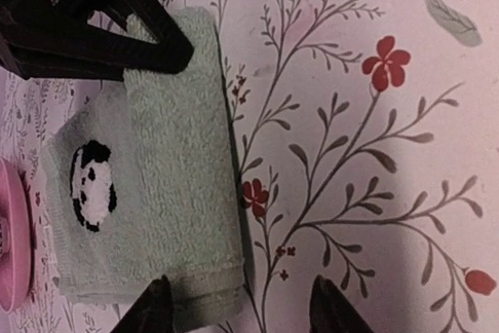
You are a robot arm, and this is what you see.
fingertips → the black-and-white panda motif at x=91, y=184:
13.3 centimeters
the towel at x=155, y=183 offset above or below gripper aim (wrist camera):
1.1 centimeters up
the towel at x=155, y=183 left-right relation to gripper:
Left
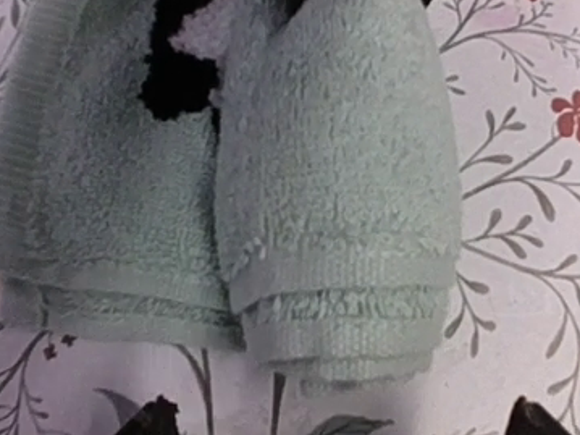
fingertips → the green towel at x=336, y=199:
4.4 centimeters
